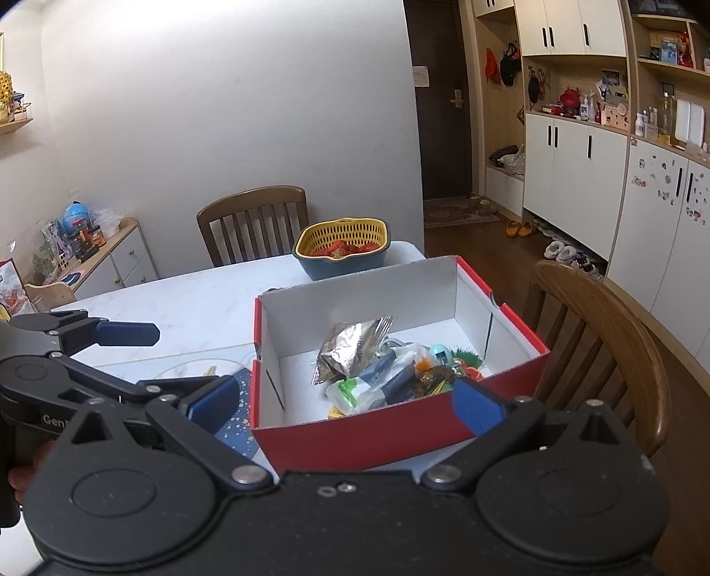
Tell me which of pixel (628, 281) and pixel (454, 85) sits nearer to the lens. Reply in plain English.

Pixel (628, 281), it seems.

Pixel (601, 214) and pixel (479, 129): distance? Reply in plain English.

I'd say 1.59 m.

What's the camera depth reading for pixel (479, 129)? Reply in plain English.

2.65 m, roughly.

What distance separates pixel (426, 195) from pixel (628, 281)? Reply in plain English.

Just about 2.07 m.

What's the depth of pixel (83, 176) in this frame? Reply in plain English.

Estimated at 1.07 m.

What depth would a depth sensor at the camera report for pixel (300, 562)? Reply in plain English.

That's 0.04 m.

From where the camera sits, does pixel (601, 214) lie nearer than pixel (426, 195)? True or false?

true

What's the length of the vector from pixel (300, 562) to pixel (83, 176)? Reply in plain English.

They're about 1.71 m apart.

